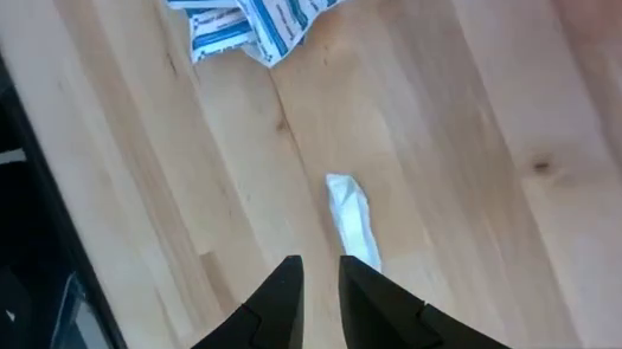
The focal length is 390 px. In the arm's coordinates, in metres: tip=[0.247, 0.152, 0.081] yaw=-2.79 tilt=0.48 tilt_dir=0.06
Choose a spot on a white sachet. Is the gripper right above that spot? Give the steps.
White sachet: at (350, 211)
Where the gripper would land: (397, 214)
Error right in the picture ~ -0.022 m
Error up in the picture ~ 0.001 m
Picture right, in the arm's axes = (cos(yaw), sin(yaw)) = (cos(-2.79), sin(-2.79)) = (-0.939, -0.344)
Picture up, in the arm's axes = (-sin(yaw), cos(yaw)) = (0.344, -0.939)
Move = error right * picture right + error up * picture up = -0.022 * (-0.939, -0.344) + 0.001 * (0.344, -0.939) = (0.021, 0.007) m
Goal = tip + move = (0.247, 0.152) + (0.021, 0.007) = (0.268, 0.159) m
Distance to move = sqrt(0.021**2 + 0.007**2) = 0.022 m
Lined up (within 0.02 m)? 0.022 >= 0.02, so no
